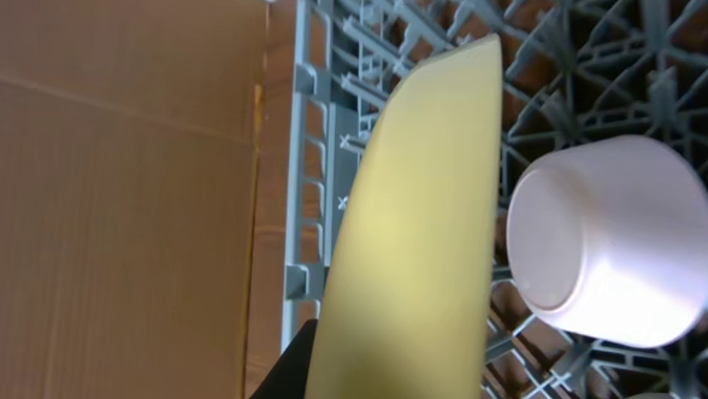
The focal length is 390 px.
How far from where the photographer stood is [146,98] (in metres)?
0.44

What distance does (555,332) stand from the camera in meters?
0.28

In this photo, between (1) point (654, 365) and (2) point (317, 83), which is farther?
(2) point (317, 83)

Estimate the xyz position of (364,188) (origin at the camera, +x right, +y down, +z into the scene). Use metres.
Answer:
(0.002, -0.002, 0.077)

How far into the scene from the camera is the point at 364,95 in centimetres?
35.5

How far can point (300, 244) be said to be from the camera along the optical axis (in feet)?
1.15

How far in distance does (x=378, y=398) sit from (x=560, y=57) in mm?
312

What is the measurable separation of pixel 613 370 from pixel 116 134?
1.618 ft

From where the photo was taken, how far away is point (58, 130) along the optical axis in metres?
0.37

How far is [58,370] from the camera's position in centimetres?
36.6

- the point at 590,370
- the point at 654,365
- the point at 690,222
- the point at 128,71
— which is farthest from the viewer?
the point at 128,71

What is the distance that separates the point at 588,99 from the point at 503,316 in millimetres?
177

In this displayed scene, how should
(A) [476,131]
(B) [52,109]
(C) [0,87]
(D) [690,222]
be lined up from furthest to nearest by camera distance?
(B) [52,109], (C) [0,87], (D) [690,222], (A) [476,131]

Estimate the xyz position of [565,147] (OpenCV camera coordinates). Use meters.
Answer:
(0.159, -0.039, 0.296)

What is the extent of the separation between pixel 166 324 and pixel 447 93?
1.539ft

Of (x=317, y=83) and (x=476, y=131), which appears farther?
(x=317, y=83)

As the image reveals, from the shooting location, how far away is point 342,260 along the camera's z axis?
0.239 feet

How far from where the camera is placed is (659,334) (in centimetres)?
18.8

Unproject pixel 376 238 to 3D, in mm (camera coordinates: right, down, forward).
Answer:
(4, 7, 72)

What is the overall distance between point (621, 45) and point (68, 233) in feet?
1.65

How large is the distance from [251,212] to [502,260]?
35.4 centimetres

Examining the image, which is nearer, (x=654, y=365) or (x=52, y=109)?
(x=654, y=365)

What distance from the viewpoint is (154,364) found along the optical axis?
1.431 feet
